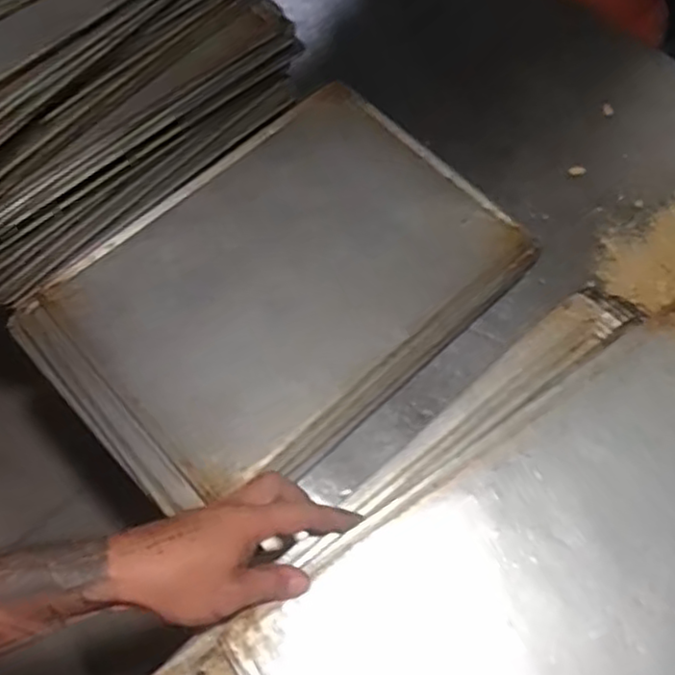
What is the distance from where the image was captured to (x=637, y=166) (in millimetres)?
871

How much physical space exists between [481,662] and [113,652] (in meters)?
1.089

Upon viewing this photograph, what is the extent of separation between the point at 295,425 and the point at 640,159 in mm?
565

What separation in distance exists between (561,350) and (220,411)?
33.2 centimetres

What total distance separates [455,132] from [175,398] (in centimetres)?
51.2

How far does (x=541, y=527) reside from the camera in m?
0.498

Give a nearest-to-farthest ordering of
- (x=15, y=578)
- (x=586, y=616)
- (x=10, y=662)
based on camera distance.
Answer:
(x=15, y=578)
(x=586, y=616)
(x=10, y=662)

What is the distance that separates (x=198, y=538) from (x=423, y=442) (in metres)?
0.192

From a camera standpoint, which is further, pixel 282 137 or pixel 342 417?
pixel 282 137

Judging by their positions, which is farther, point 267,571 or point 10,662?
point 10,662

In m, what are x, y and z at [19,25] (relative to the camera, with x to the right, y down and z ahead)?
(-0.288, -0.282, 0.620)

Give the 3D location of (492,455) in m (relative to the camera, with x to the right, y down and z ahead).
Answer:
(0.119, 0.090, 0.524)

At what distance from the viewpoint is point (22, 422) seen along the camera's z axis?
1.702 m

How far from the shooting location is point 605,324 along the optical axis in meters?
0.581

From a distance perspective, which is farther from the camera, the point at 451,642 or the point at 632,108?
the point at 632,108

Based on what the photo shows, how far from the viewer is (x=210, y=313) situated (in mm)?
743

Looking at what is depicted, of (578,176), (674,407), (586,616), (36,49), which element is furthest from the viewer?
(578,176)

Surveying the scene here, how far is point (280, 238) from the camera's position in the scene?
0.779m

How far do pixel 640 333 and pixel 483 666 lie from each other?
28.8 cm

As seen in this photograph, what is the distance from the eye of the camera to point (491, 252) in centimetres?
76.1

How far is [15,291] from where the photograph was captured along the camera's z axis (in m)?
0.774

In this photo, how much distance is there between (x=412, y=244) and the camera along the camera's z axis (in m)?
0.769

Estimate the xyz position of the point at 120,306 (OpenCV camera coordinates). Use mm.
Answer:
(-233, -34, 737)
